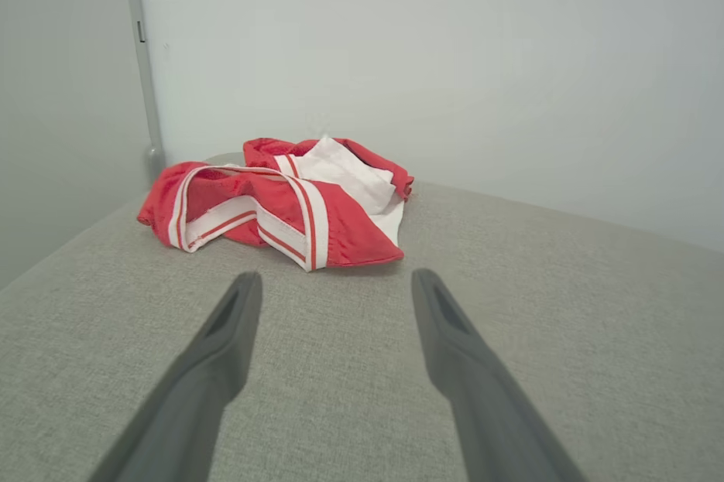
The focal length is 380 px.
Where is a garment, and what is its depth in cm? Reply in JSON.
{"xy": [280, 202], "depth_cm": 28.8}
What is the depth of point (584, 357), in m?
0.257
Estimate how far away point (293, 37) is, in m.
0.613
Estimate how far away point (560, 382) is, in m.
0.238
